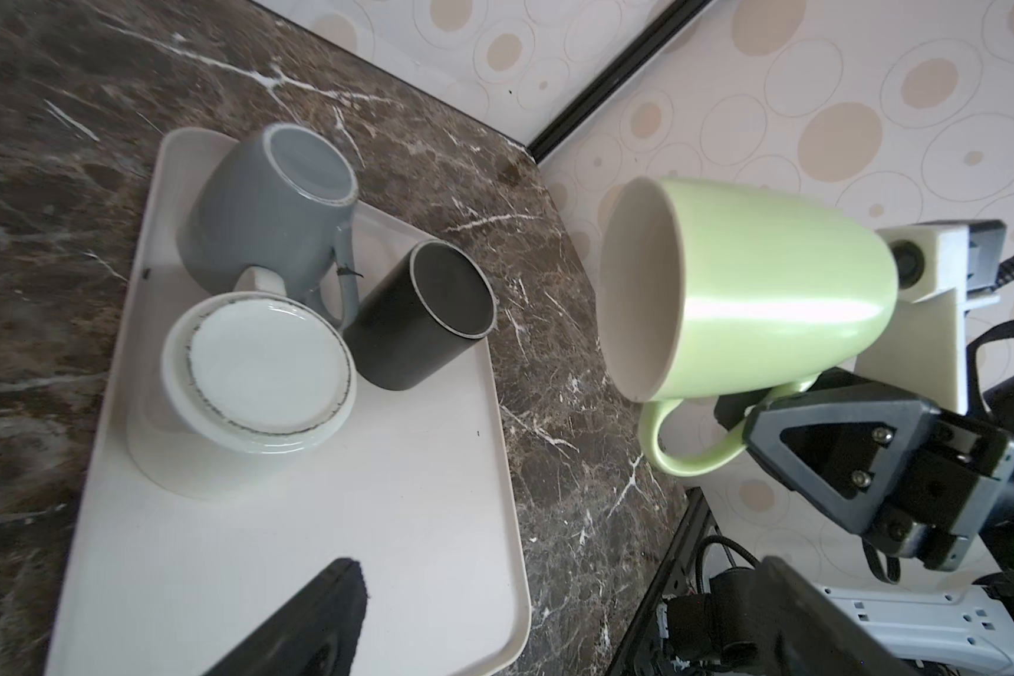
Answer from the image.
**To reach the upside-down white mug at pixel (257, 361), does the upright black mug at pixel (423, 325) need to go left or right, judging by the image?**
left

**To get the upside-down grey mug at pixel (264, 214) over to the upright black mug at pixel (423, 325), would it have to go right or left in the image?**
right

**To get to the upside-down grey mug at pixel (264, 214), what vertical direction in the photo does the tray at pixel (301, 551) need to move in?**
up

